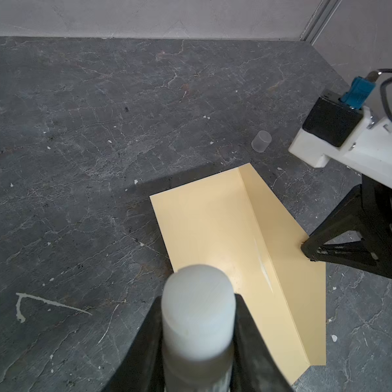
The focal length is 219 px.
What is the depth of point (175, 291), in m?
0.066
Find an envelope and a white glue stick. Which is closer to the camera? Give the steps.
Envelope: pixel (212, 230), depth ≈ 25.6 cm
White glue stick: pixel (198, 326), depth ≈ 6.1 cm
Comparison: 6.1 < 25.6
Closer to the camera: white glue stick
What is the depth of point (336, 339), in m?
0.260
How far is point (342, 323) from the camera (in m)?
0.272
